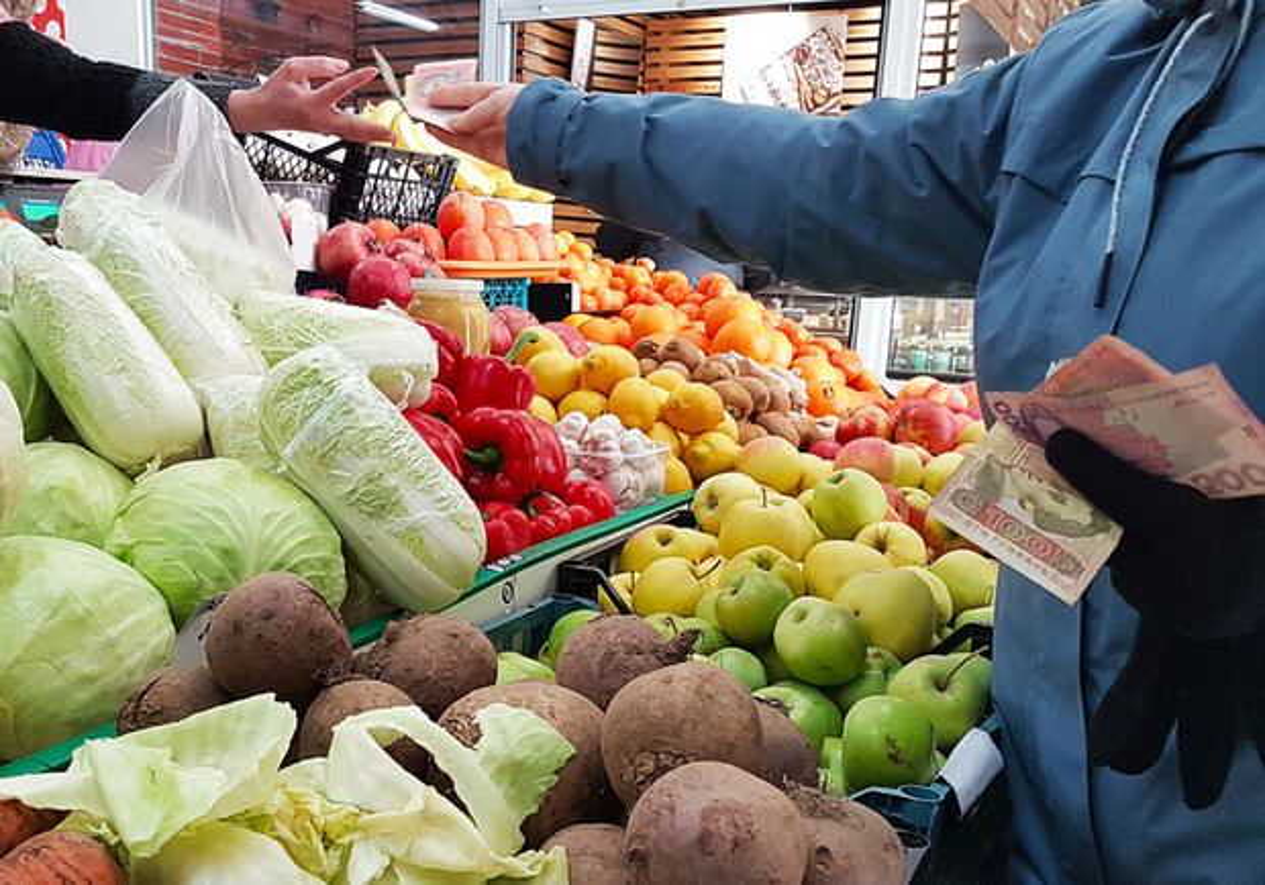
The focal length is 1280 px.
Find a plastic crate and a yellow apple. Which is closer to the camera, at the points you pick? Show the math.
Plastic crate: at (360, 178), depth ≈ 216.5 cm
Yellow apple: at (892, 610), depth ≈ 112.7 cm
Compare the depths: 112.7 < 216.5
Answer: yellow apple
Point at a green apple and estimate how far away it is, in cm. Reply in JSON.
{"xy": [943, 696], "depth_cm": 102.8}
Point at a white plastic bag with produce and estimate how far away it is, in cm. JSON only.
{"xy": [205, 192], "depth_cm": 135.8}
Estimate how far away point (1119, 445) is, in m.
0.727
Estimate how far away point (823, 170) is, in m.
1.038
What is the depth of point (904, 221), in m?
1.020
